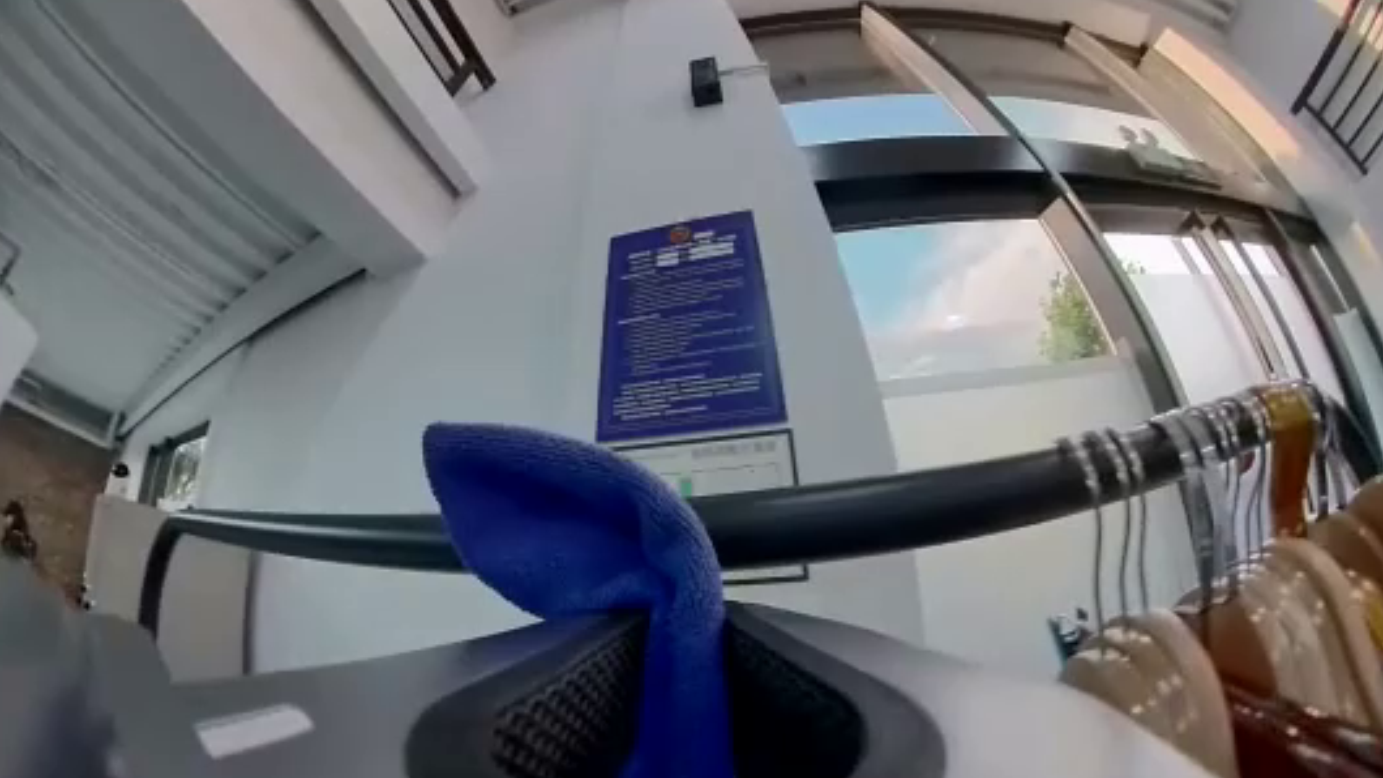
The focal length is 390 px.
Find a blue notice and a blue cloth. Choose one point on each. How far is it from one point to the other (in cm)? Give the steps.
Blue notice: at (687, 361), depth ≈ 63.0 cm
Blue cloth: at (562, 526), depth ≈ 10.7 cm
Offset across the image ≈ 12.2 cm
Depth offset = 63.0 - 10.7 = 52.3 cm
Total distance = sqrt(offset across the image^2 + depth offset^2) = sqrt(12.2^2 + 52.3^2) = 53.7 cm
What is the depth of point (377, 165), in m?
0.77
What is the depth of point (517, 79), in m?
1.40
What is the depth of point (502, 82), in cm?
144.8
